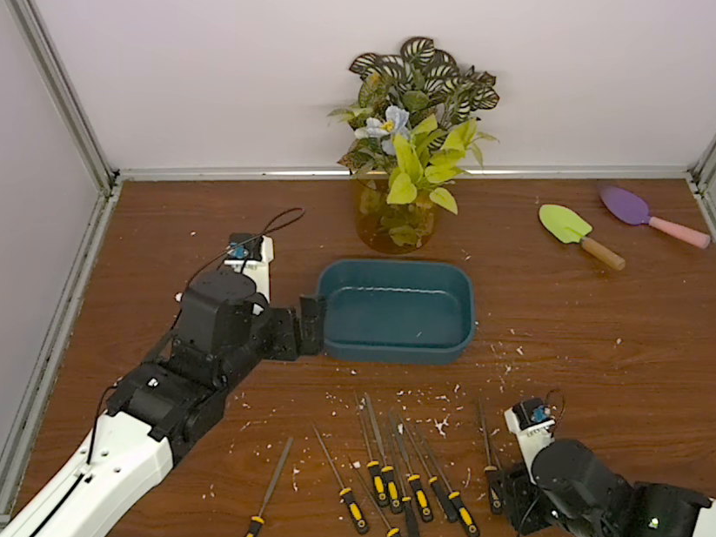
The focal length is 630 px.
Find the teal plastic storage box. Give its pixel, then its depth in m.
(399, 312), 1.055 m
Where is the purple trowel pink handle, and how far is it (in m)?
(629, 207), 1.188 m
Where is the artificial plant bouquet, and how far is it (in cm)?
(416, 110), 105.4 cm
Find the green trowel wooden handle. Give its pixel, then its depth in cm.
(566, 225), 115.8 cm
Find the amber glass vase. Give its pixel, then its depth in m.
(385, 227), 1.130 m
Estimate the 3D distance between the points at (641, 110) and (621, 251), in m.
0.263
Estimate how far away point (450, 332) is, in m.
1.015
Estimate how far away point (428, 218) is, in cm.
109.6
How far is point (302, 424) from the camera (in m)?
0.919
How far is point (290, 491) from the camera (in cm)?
86.1
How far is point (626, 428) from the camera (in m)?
0.961
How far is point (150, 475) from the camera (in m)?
0.521
